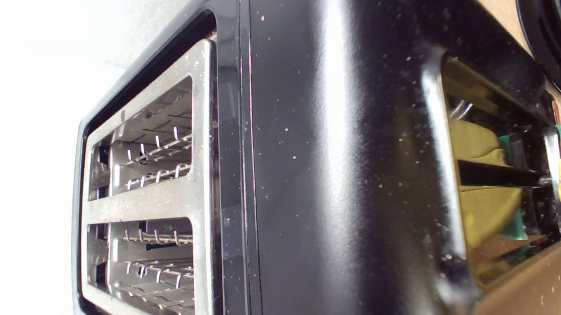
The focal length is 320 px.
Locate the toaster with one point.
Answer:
(329,174)

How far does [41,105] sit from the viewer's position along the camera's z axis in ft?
1.58

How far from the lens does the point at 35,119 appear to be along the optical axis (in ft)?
1.56
